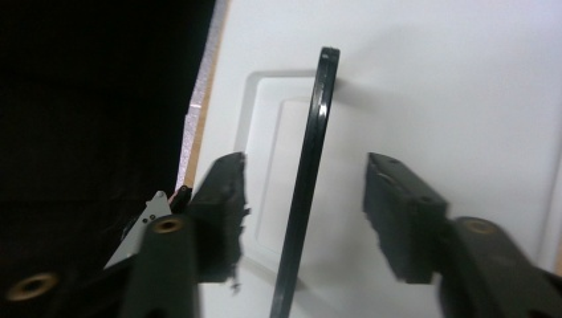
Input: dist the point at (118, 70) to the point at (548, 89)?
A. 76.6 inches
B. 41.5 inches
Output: B.
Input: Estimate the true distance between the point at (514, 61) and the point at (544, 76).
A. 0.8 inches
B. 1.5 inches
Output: A.
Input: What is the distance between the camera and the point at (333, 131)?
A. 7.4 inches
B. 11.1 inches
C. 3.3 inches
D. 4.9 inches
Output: B.
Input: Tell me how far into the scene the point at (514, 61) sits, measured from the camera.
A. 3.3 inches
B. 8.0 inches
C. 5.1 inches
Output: B.
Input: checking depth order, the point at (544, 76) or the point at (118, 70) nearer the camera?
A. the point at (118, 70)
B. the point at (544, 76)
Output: B.
